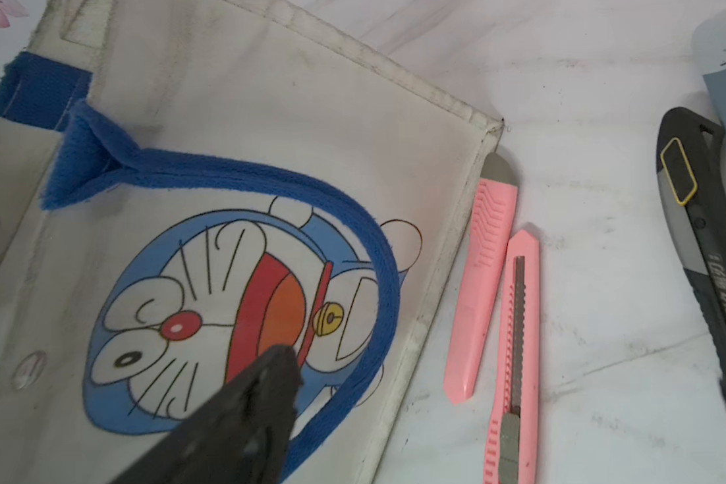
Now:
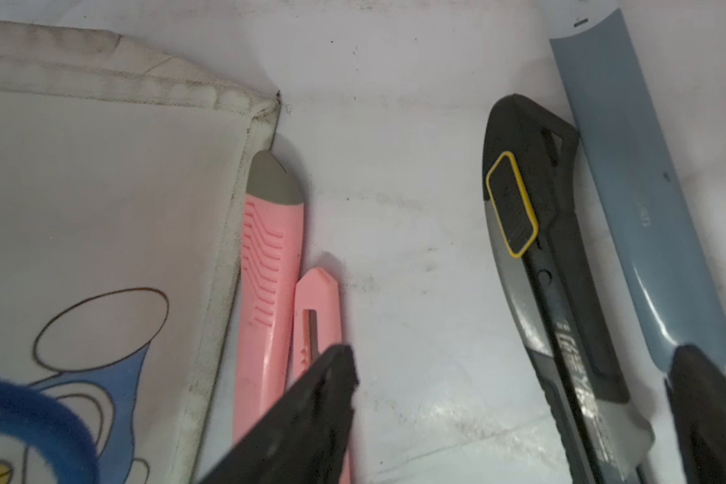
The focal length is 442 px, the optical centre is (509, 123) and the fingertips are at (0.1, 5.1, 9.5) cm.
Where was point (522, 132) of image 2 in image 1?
[685, 128]
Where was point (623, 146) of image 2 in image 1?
out of view
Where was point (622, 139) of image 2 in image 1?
out of view
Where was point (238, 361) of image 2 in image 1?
[460, 295]
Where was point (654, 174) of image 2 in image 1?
out of view
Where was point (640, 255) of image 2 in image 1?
out of view
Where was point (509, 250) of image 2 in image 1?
[676, 199]
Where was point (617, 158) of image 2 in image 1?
out of view
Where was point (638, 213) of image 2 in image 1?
out of view
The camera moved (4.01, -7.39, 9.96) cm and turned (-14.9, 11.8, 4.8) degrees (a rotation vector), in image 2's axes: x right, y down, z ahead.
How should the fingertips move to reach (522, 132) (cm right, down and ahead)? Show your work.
Match in image 1: (685, 128)
Lens distortion: small
Corrected for the turn = (685, 128) rotated by (14.9, -11.8, -4.8) degrees = (585, 3)
Disparity in y = 3 - 132 = -129 px
Pixels from centre = 3 - 123 = -120 px
Depth = (focal length * move down - pixels from centre * move ahead) / disparity = (442 * (-7.39) - (-120) * 9.96) / (-129) = (-3266.38 - (-1195.2)) / (-129) = -2071.18 / (-129) = 16.1 cm
Right of the camera = (x - centre x) * depth / focal length = (522 - 509) * 16.1 / 442 = 0.5 cm
Down from the camera = (y - centre y) * depth / focal length = (132 - 123) * 16.1 / 442 = 0.3 cm
From the fingertips = (right, down, depth) - fingertips = (0.5, 0.3, 16.1) - (0.1, 5.1, 9.5) = (0.4, -4.8, 6.6) cm
Is that point where the fingertips would close? no
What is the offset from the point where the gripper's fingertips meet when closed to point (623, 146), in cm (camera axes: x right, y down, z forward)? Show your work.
Match in image 1: out of view, so can't triangulate
Estimated depth ~ 15.3 cm
Right of the camera = (x - centre x) * depth / focal length = (623 - 509) * 15.3 / 442 = 3.9 cm
Down from the camera = (y - centre y) * depth / focal length = (146 - 123) * 15.3 / 442 = 0.8 cm
From the fingertips = (right, down, depth) - fingertips = (3.9, 0.8, 15.3) - (0.1, 5.1, 9.5) = (3.8, -4.3, 5.8) cm
Is that point where the fingertips would close? no
